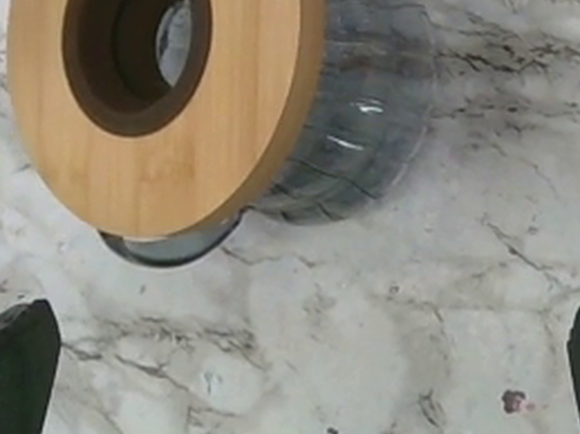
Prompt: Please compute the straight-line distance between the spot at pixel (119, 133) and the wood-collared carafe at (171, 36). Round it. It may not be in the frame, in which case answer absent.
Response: 4 cm

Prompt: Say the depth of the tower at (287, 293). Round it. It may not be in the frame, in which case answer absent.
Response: absent

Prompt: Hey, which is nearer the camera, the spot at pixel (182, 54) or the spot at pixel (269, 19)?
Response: the spot at pixel (269, 19)

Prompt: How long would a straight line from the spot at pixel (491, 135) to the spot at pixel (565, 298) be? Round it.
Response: 6 cm

